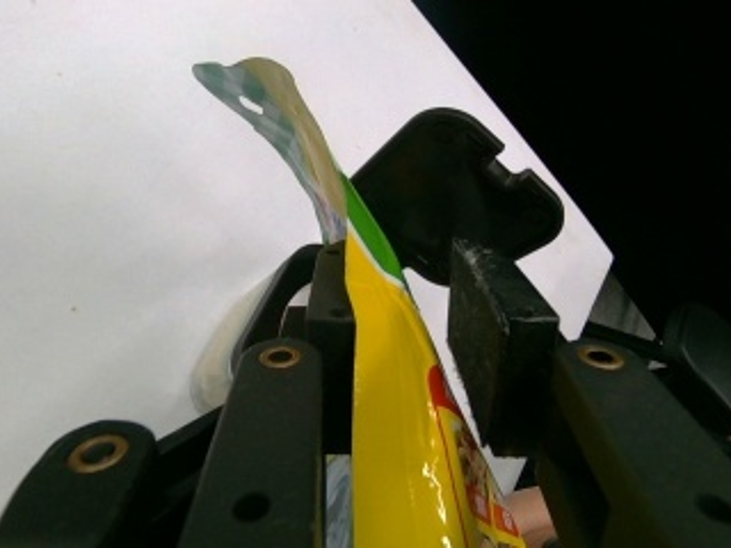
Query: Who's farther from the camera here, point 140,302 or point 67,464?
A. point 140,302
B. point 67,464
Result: A. point 140,302
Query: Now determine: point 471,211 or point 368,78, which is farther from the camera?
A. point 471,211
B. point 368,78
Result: B. point 368,78
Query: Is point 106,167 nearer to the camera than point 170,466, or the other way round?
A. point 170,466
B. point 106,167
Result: A. point 170,466
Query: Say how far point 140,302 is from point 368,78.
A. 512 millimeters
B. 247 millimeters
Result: B. 247 millimeters
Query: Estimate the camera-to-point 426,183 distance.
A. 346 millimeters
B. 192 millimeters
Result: B. 192 millimeters
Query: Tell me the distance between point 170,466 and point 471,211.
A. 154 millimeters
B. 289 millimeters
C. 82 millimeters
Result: A. 154 millimeters
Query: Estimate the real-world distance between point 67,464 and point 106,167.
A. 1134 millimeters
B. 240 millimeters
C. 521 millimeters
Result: B. 240 millimeters
